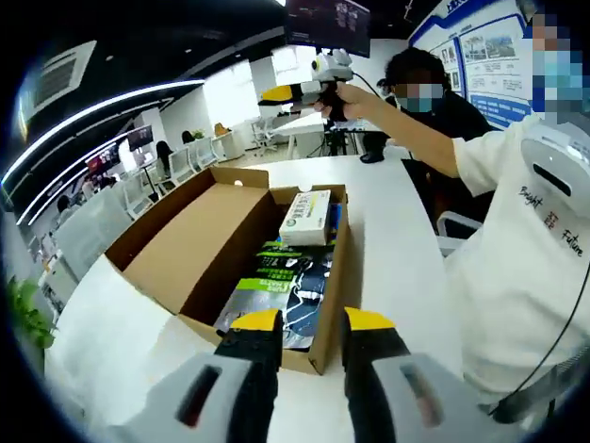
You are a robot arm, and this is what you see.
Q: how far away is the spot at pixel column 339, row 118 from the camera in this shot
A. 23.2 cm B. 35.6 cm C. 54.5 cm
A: B
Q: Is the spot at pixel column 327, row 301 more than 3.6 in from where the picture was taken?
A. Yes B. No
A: A
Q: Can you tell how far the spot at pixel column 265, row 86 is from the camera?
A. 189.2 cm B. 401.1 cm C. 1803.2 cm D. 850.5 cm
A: B
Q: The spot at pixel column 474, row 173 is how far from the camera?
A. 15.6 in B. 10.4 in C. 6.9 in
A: B
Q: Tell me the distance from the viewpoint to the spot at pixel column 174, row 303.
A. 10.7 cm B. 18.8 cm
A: B
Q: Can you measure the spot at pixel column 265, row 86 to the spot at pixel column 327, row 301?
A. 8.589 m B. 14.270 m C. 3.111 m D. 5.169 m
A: D
